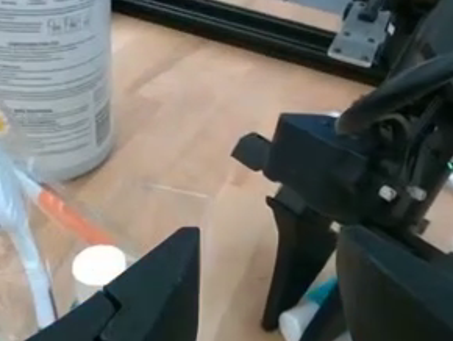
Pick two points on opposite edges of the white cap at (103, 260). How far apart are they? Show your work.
Physical size ≈ 2.3 cm
Edges: (75, 282), (119, 249)
Size in the image = sqrt((119 - 75)^2 + (282 - 249)^2) = 55 px
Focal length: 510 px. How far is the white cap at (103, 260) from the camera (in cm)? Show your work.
Distance from the camera = focal length * physical size / size in the image = 510 * 2.3 / 55 = 21.3 cm
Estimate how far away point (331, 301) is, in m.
0.270
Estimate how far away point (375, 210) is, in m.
0.238
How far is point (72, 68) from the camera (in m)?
0.334
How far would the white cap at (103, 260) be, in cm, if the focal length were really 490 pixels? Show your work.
Distance from the camera = focal length * physical size / size in the image = 490 * 2.3 / 55 = 20.5 cm
